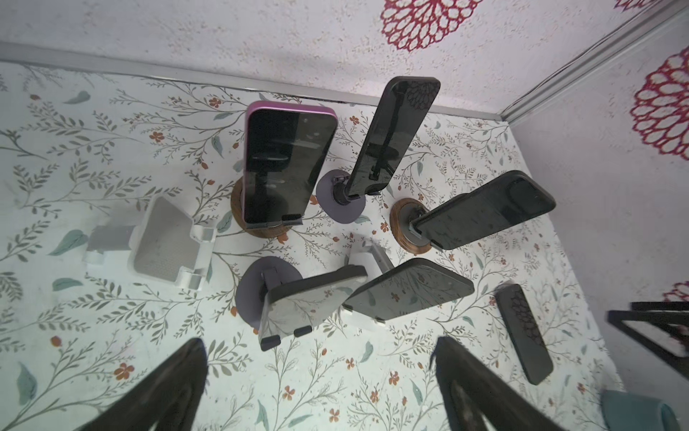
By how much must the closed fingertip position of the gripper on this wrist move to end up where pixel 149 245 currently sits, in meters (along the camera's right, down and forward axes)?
(-0.140, -0.026, 0.102)

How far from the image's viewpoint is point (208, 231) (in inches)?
11.14

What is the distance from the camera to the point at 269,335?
0.249 m

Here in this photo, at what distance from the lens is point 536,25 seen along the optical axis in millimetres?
450

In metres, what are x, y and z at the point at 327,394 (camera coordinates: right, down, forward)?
(0.005, 0.205, 0.291)

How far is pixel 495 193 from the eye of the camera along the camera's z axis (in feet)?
0.899

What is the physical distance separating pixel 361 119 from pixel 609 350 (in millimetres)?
722

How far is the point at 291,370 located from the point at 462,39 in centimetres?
58.0

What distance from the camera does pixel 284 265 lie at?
1.045ft

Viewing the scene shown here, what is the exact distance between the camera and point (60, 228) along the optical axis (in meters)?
0.247

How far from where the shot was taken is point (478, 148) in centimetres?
57.0

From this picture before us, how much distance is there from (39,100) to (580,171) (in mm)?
996

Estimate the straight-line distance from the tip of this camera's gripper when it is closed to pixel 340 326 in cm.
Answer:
24.6

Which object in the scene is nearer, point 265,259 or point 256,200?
point 256,200

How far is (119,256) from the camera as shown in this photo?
0.250 metres

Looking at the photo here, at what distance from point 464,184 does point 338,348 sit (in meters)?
0.408

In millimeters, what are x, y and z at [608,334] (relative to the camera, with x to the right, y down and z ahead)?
(636, 253, 537)

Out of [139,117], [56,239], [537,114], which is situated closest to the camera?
[56,239]

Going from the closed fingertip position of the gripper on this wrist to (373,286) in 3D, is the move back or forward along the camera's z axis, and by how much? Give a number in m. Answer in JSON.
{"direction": "forward", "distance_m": 0.160}

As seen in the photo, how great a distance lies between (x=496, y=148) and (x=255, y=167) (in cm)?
63.9

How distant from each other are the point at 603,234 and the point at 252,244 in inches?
30.52

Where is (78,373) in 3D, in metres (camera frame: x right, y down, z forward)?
(-0.226, 0.138, 0.221)

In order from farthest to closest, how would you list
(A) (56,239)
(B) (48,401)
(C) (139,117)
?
(C) (139,117)
(A) (56,239)
(B) (48,401)

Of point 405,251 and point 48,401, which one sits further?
point 405,251

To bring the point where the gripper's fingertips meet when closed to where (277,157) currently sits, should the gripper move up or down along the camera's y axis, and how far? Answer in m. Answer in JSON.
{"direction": "up", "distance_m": 0.095}

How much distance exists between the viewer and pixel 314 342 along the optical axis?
30.4 cm
